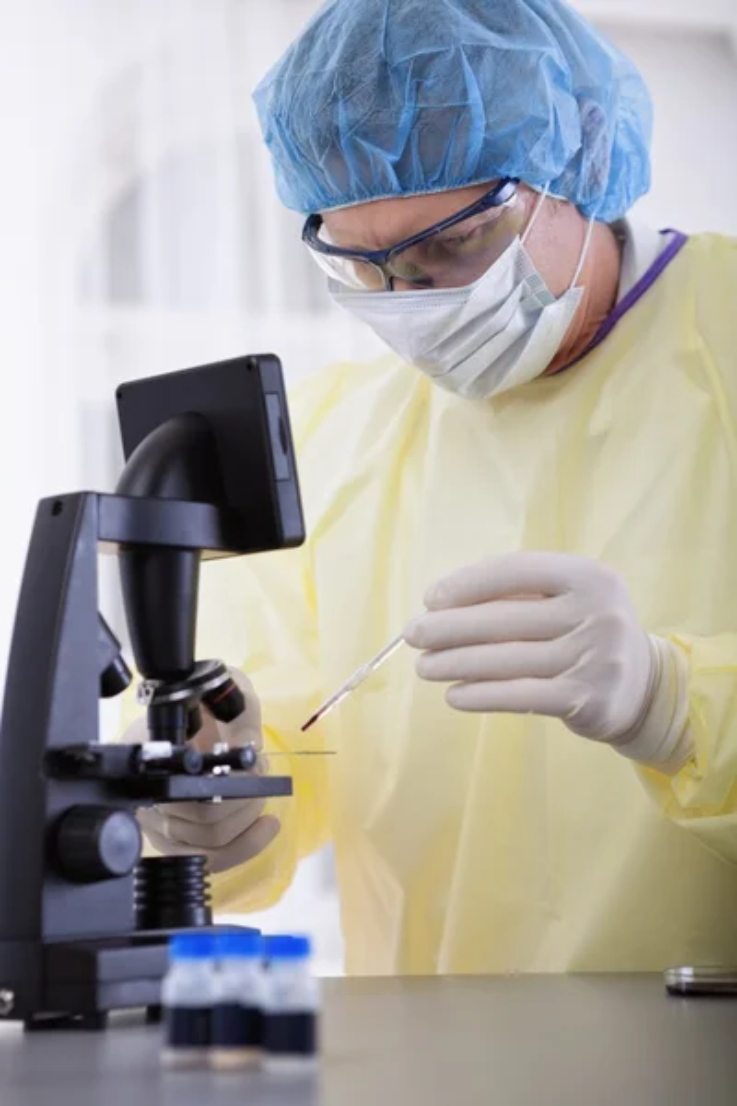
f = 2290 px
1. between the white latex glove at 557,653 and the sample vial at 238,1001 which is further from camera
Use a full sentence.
From the camera's viewpoint, the farther of the white latex glove at 557,653 and the sample vial at 238,1001 is the white latex glove.
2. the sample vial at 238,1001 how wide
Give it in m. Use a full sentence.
For the sample vial at 238,1001, the width is 0.02 m.
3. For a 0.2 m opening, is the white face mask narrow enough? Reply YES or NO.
YES
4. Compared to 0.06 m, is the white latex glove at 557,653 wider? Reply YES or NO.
YES
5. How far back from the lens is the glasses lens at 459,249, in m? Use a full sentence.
The camera is separated from the glasses lens at 459,249 by 1.37 m.
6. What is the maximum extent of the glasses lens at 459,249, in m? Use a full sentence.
The longest visible dimension of the glasses lens at 459,249 is 0.09 m.
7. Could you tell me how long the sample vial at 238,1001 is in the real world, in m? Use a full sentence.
The estimated length of the sample vial at 238,1001 is 0.06 m.
